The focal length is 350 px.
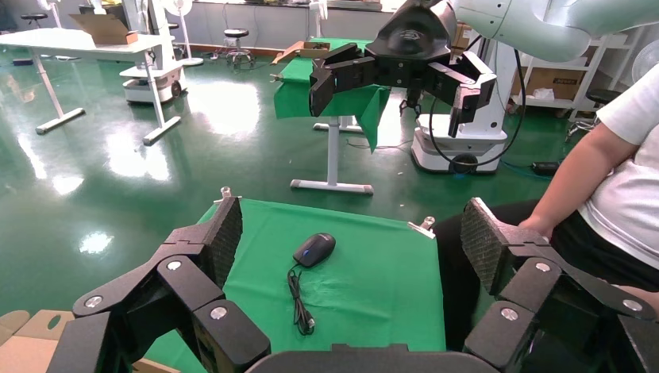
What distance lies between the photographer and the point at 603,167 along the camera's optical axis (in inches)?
25.89

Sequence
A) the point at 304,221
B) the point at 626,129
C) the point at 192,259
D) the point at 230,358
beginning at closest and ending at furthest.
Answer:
1. the point at 230,358
2. the point at 192,259
3. the point at 626,129
4. the point at 304,221

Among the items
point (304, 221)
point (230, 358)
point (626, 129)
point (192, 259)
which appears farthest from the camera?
point (304, 221)

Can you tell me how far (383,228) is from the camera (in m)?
0.85

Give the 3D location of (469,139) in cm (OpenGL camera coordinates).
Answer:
(86.3, 29.1, -212.2)

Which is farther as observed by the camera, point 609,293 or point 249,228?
point 249,228

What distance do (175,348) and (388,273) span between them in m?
0.42

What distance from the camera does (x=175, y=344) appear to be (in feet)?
1.88

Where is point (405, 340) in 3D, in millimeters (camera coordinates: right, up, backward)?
(133, -270, -601)

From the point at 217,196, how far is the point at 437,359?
2.10 meters

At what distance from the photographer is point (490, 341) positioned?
7.5cm

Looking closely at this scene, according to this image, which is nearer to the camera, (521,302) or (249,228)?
(521,302)

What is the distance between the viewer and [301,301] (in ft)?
2.14

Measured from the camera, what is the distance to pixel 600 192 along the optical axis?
25.97 inches

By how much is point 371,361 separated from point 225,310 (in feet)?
0.13

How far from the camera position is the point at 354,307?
65.3 cm

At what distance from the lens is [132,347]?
9.6 centimetres

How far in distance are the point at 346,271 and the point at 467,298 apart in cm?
26.7

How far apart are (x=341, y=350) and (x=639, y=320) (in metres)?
0.08

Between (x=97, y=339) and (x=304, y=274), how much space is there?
0.65 metres

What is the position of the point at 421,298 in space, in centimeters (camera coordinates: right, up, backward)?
(18.1, -22.1, -67.5)

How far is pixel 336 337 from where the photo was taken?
59.9 cm

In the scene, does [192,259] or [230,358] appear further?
[192,259]
